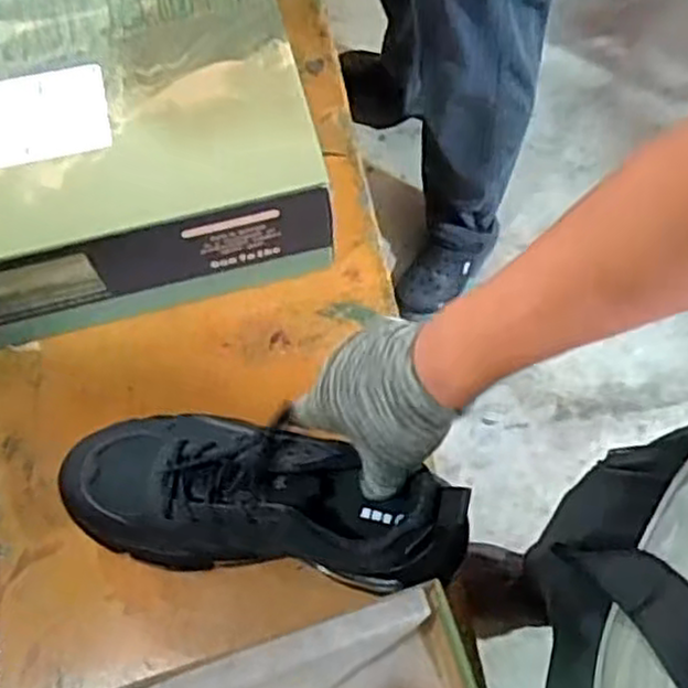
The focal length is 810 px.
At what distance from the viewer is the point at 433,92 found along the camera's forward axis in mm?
1233

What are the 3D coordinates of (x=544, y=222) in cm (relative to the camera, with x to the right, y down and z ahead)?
(40.2, -24.3, 163.9)

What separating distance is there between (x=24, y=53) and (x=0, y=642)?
46.5cm

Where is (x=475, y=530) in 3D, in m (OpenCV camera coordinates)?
(0.234, 0.331, 1.417)

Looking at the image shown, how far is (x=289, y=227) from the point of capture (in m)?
0.66

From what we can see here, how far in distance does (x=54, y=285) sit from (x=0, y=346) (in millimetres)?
103

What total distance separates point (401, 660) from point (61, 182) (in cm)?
43.5

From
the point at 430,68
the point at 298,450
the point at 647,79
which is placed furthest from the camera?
the point at 647,79

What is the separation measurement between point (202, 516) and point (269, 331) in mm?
209

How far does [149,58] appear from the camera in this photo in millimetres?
665

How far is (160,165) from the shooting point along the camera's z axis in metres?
0.63

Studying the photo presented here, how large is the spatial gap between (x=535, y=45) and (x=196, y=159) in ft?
2.42

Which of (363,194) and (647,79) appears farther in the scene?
(647,79)

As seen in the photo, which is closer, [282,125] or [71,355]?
[282,125]

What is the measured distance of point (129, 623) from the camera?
615 millimetres

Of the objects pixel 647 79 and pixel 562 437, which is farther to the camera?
pixel 647 79

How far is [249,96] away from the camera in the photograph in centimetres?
65.2

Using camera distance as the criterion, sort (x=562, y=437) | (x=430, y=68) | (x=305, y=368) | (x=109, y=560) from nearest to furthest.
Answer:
(x=109, y=560) → (x=305, y=368) → (x=430, y=68) → (x=562, y=437)

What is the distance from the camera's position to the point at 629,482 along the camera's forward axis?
0.52 metres

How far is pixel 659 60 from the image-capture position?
179.1 cm

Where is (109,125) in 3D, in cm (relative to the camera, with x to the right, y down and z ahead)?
(-18.0, -16.8, 64.6)

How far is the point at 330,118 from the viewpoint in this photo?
807 millimetres

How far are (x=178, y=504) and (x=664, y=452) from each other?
0.32 metres
